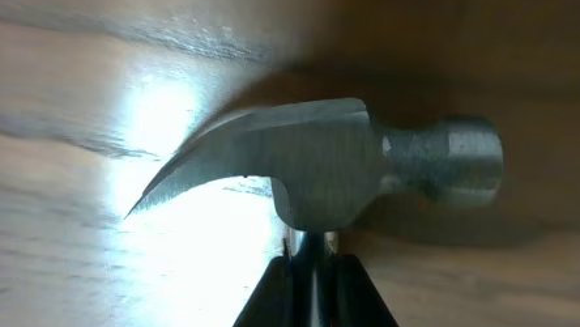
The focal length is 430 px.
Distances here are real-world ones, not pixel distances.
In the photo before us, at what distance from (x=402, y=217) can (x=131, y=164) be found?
0.207ft

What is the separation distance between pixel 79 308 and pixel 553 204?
0.123 m

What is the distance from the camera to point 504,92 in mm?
81

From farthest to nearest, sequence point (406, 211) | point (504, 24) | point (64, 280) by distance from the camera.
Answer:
point (64, 280), point (406, 211), point (504, 24)

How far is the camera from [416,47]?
0.079 meters

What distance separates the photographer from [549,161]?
0.284 feet

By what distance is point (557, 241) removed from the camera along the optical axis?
0.095 m

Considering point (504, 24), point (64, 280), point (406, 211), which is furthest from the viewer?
point (64, 280)

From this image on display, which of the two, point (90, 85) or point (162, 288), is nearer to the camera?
point (90, 85)

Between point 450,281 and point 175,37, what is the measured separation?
8.4 centimetres

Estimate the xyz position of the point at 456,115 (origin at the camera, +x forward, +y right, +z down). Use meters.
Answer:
(0.084, 0.034, -0.010)

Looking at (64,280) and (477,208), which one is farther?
(64,280)

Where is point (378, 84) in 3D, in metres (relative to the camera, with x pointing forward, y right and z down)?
(0.083, 0.018, -0.016)

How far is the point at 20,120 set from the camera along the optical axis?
9.6 cm

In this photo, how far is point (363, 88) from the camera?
0.084 metres

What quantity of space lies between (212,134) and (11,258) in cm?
6.9

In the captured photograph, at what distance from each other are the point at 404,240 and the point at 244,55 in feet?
0.182

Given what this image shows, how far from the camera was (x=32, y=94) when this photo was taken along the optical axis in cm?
9.3

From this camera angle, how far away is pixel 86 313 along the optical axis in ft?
0.400

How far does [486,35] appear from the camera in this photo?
7.7 centimetres

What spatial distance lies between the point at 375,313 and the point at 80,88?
74 mm

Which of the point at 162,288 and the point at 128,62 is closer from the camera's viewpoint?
the point at 128,62

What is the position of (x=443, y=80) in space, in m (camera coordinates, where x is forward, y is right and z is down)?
(0.081, 0.030, -0.016)
